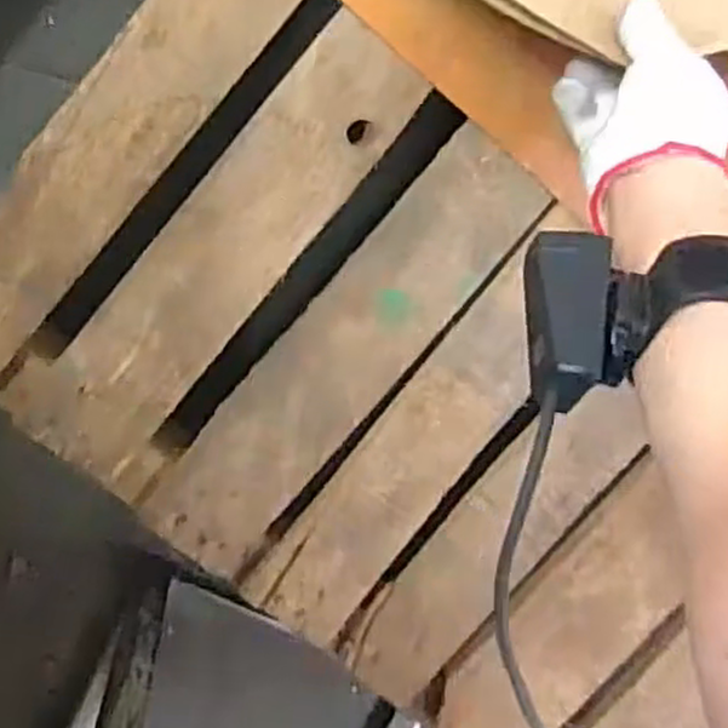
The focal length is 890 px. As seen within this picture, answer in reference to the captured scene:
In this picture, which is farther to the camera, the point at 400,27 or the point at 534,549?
the point at 534,549

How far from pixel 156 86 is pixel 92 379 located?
197 mm

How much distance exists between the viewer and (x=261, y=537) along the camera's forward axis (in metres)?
0.629

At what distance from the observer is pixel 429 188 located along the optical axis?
57.3 centimetres

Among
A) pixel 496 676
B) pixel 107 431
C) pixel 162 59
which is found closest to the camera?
pixel 162 59

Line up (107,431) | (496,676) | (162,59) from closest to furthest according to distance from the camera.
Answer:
1. (162,59)
2. (107,431)
3. (496,676)

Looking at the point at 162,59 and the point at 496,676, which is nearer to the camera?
the point at 162,59

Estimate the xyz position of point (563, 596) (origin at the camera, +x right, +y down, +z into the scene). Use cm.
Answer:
(13.7, 15.7, 67.0)

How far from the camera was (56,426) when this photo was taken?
0.592 metres

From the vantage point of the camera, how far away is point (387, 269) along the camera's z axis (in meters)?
0.584

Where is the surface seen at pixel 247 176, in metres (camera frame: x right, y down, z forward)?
(-0.075, -0.122, 0.556)

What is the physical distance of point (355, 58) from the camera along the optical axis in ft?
1.759

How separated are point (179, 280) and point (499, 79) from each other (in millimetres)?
241

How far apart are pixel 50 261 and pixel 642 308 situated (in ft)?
1.222

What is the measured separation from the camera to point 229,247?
0.568 meters

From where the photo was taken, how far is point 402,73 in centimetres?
54.1

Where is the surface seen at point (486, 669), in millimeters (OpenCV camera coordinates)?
(82, 207, 673)

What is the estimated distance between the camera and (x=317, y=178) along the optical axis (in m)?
0.562

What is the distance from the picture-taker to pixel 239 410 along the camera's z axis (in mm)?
604

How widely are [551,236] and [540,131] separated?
201mm

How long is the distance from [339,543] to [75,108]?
1.113ft

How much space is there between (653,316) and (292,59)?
0.971 ft
